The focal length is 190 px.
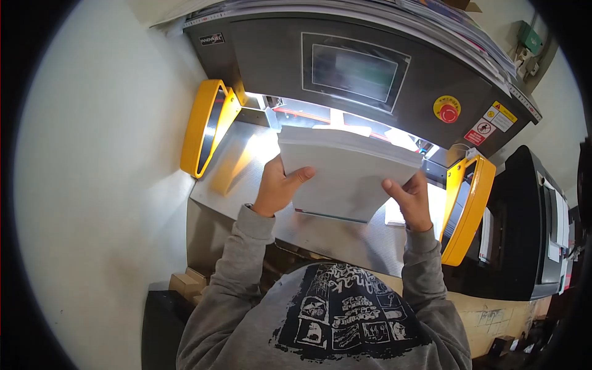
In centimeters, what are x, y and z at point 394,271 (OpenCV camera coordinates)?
(25.0, 23.9, 44.4)

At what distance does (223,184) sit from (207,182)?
0.062 m

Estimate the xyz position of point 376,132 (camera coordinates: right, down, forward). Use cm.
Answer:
(24.9, -18.6, 61.1)

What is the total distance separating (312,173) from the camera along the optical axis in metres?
0.319

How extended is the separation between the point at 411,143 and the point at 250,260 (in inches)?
23.84

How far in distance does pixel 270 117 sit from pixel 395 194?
0.492 meters

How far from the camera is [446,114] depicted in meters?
0.257

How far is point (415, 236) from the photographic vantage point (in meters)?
0.291

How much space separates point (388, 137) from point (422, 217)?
40.7 cm

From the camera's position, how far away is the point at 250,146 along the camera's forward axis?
70.8 cm

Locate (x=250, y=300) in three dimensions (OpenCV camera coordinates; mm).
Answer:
(-113, 239, 332)

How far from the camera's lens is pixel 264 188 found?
12.67 inches

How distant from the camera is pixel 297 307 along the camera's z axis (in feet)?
0.772

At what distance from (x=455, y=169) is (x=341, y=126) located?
0.384 m

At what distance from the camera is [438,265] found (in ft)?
0.898

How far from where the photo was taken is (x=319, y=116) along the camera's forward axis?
0.624 m

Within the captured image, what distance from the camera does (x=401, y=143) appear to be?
0.579 meters

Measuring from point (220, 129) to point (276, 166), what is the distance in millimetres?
325
